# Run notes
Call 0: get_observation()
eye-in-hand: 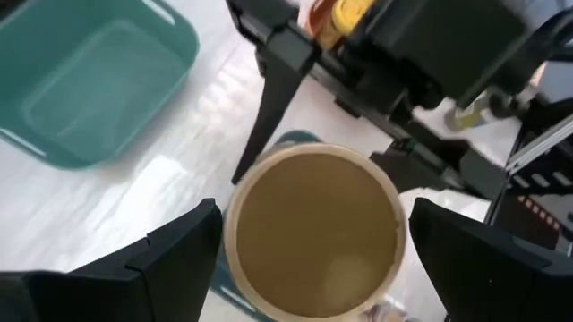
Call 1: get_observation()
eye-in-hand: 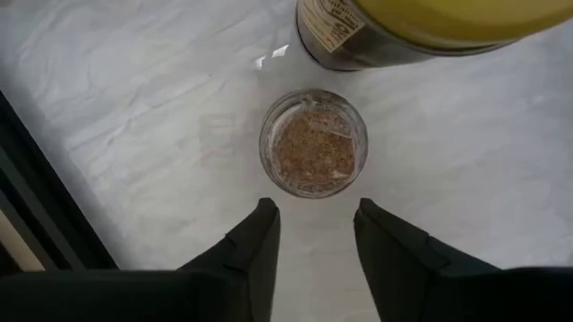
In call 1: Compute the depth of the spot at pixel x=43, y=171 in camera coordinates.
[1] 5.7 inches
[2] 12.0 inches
[1]

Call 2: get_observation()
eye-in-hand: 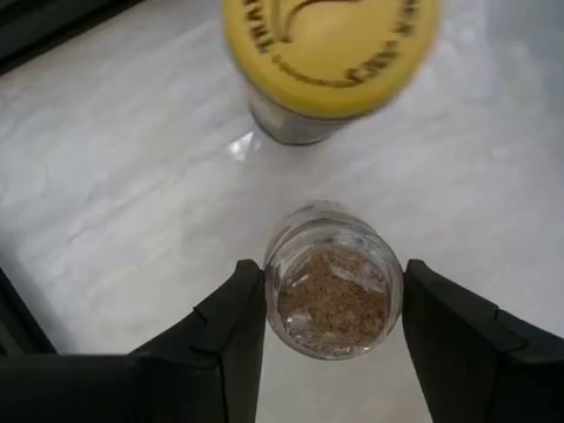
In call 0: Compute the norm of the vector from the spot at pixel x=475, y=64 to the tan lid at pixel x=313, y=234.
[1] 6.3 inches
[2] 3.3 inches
[2]

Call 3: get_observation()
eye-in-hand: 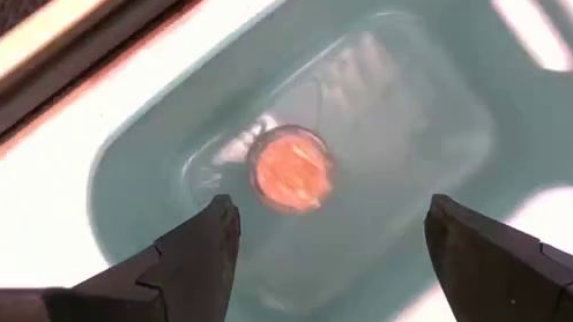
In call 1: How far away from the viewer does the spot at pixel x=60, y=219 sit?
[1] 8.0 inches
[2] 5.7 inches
[2]

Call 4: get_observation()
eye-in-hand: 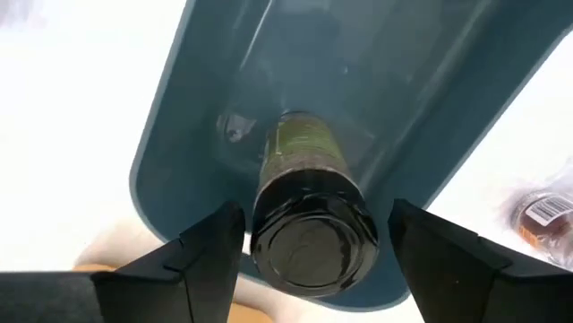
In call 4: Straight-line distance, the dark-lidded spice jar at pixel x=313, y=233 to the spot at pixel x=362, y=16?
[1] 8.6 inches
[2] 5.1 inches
[2]

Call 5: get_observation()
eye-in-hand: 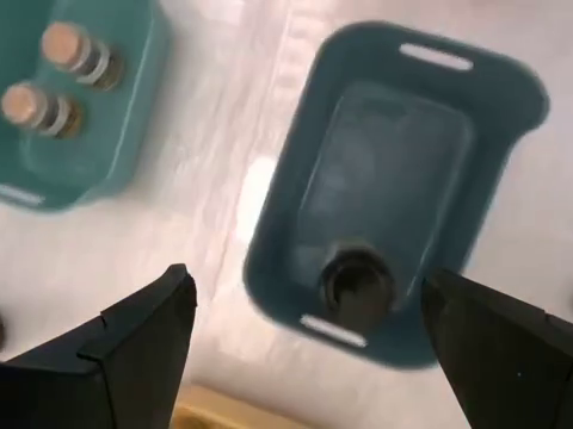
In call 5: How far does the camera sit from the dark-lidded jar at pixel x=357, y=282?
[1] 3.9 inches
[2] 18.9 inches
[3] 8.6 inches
[3]

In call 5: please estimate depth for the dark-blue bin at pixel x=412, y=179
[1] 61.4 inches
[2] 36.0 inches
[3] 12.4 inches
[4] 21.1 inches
[3]

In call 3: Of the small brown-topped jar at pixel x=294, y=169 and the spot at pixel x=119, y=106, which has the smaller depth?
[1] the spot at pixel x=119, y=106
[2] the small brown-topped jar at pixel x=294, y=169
[2]

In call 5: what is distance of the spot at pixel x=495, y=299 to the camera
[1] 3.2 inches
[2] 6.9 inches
[1]

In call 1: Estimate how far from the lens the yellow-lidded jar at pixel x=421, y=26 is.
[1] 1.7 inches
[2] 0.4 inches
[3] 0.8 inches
[1]

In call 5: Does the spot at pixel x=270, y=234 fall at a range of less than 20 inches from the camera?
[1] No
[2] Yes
[2]

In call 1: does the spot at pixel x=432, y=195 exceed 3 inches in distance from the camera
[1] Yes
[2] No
[1]

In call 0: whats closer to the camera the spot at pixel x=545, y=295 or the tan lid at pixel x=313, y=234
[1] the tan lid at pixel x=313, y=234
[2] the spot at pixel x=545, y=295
[2]

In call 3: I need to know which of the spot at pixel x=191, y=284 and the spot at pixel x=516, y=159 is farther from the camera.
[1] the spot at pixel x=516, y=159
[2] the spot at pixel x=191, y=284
[1]

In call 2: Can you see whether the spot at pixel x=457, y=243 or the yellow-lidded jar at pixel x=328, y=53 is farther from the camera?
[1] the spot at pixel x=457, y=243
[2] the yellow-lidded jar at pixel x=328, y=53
[1]

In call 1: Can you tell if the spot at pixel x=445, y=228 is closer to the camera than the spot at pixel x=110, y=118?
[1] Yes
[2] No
[2]

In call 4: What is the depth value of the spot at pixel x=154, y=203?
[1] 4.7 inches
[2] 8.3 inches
[1]

